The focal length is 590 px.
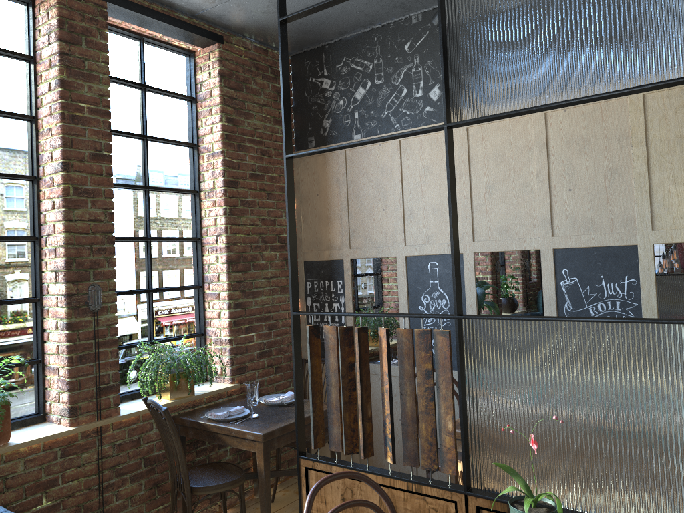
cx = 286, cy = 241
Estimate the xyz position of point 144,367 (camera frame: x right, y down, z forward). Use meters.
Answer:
(-0.86, 0.77, 3.57)

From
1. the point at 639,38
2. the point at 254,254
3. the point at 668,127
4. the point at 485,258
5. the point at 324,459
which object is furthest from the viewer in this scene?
the point at 254,254

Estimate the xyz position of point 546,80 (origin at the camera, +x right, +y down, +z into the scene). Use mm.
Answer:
(824, -511, 1869)

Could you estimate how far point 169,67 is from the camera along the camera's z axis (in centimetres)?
416

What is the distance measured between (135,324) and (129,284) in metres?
0.26

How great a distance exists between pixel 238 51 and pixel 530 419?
3.30 metres

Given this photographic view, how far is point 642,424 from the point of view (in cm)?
170

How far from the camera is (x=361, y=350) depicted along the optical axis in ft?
7.45

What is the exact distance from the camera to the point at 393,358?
164 inches

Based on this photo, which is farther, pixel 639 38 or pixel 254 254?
pixel 254 254

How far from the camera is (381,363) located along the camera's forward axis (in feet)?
7.34

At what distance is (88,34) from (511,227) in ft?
9.04

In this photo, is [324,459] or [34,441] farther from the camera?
[34,441]

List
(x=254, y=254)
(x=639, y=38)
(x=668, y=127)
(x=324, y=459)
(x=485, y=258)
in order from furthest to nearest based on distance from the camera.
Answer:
(x=254, y=254), (x=485, y=258), (x=668, y=127), (x=324, y=459), (x=639, y=38)

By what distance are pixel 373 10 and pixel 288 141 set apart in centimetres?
195

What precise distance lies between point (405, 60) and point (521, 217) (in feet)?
4.51

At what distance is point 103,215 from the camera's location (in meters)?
3.34

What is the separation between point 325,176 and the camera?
14.9ft

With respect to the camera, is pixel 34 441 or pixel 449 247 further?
pixel 449 247

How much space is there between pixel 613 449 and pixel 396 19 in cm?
325

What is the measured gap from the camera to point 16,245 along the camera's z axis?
324 centimetres

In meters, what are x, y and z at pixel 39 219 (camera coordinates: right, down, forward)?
(-1.38, -0.12, 3.30)

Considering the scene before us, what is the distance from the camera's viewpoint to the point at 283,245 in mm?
4562
